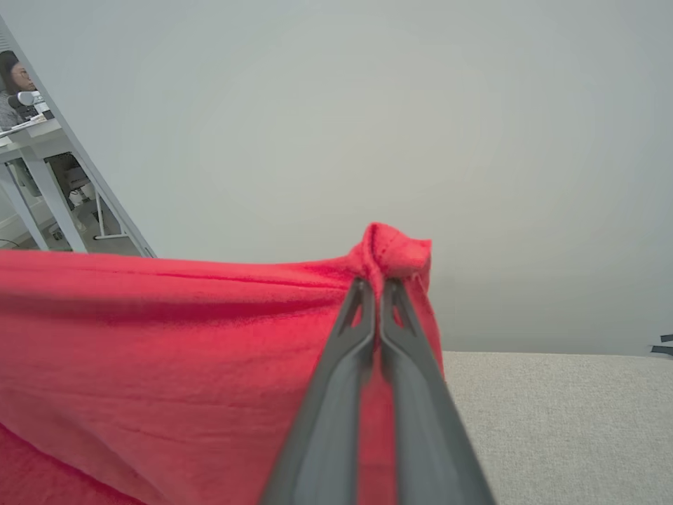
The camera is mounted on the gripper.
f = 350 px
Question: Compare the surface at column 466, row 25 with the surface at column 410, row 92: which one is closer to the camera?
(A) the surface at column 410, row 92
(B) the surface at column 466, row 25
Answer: B

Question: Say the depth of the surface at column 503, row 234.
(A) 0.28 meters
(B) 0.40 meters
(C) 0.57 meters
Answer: C

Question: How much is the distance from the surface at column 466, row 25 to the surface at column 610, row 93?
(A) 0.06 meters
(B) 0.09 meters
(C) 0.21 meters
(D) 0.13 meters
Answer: C

